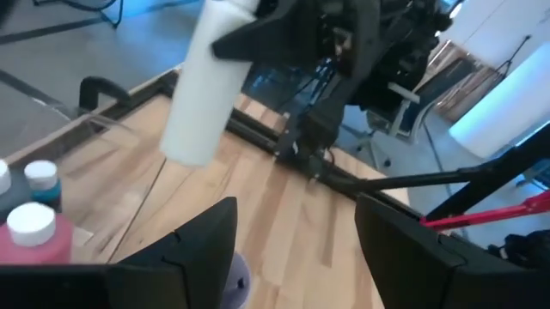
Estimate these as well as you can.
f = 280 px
In the tool frame, what's the up/down move from the current aim to the bottle near (x=37, y=228)? Answer: 6.5 cm down
Along the approach vector, what's the offset from the TCP to the bottle near (x=37, y=228)? Answer: 7.7 cm
Right or left: which way to slide the gripper toward the bottle near (x=37, y=228)? Answer: left
